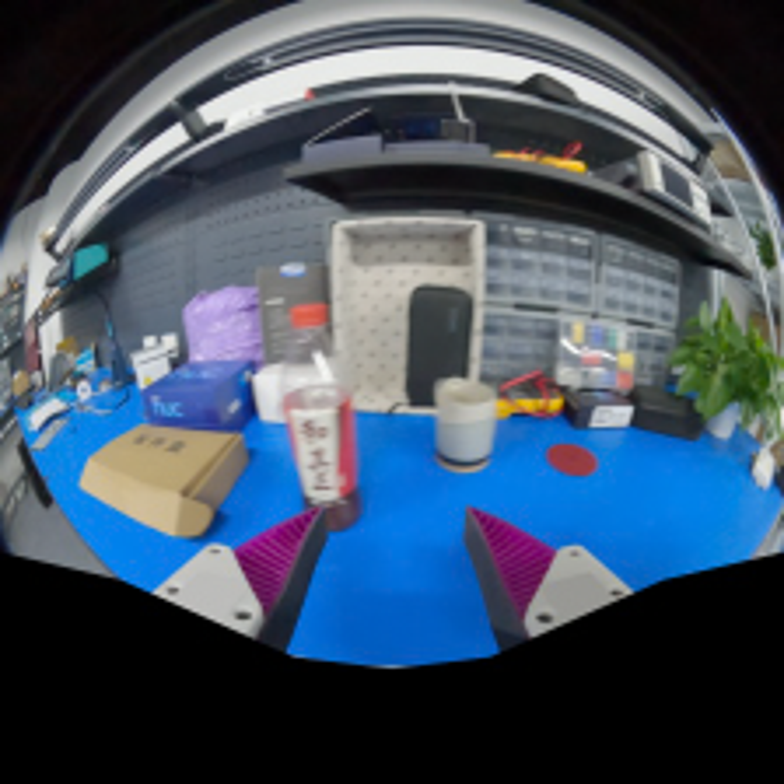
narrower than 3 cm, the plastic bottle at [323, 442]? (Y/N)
N

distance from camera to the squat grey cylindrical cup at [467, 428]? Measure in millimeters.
437 mm

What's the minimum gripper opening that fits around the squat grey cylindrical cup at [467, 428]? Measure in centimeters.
9.1 cm

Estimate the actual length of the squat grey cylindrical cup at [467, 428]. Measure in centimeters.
13.8 cm

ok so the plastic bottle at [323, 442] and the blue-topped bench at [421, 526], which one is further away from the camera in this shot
the blue-topped bench

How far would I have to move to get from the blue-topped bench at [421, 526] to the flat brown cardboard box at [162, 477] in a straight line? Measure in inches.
14.2 in

